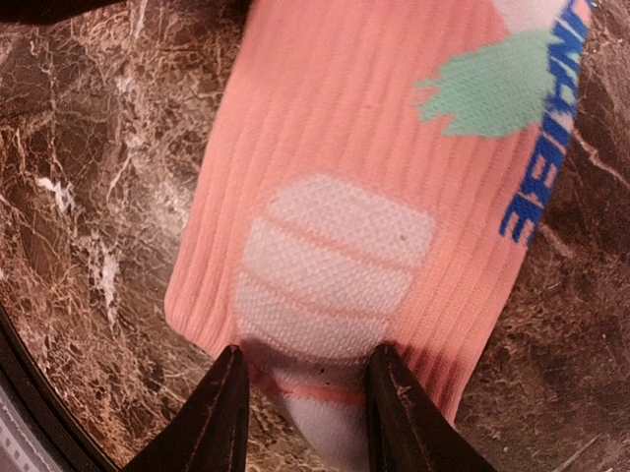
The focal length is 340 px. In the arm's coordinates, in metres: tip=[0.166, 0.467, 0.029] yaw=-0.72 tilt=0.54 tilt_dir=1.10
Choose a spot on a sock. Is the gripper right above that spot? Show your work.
Sock: at (390, 138)
Spot straight below the gripper: (315, 343)
Offset right in the picture ≈ 0.021 m
Offset up in the picture ≈ 0.055 m
Picture right, in the arm's axes = (cos(yaw), sin(yaw)) = (cos(-0.72), sin(-0.72)) = (0.752, -0.659)
Picture up, in the arm's axes = (-sin(yaw), cos(yaw)) = (0.659, 0.752)
Move = offset right · picture right + offset up · picture up = 0.021 · (0.752, -0.659) + 0.055 · (0.659, 0.752) = (0.052, 0.028) m
Target = tip + move = (0.166, 0.467) + (0.052, 0.028) = (0.218, 0.495) m
Length of the move = √(0.052² + 0.028²) = 0.059 m
Lined up (within 0.02 m)? 0.059 ≥ 0.02, so no
